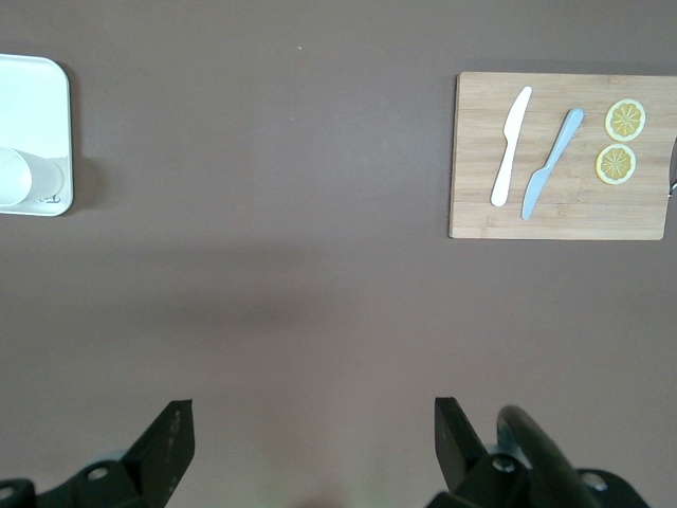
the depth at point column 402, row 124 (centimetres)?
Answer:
60.1 centimetres.
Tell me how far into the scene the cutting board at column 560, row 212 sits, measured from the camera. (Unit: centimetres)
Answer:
62.1 centimetres.
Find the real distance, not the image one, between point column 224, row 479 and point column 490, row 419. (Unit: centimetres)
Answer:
45.8 centimetres.
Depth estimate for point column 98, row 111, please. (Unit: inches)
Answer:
23.1 inches.
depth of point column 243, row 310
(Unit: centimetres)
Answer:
63.9 centimetres.
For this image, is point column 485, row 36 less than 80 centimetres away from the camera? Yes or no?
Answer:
Yes.
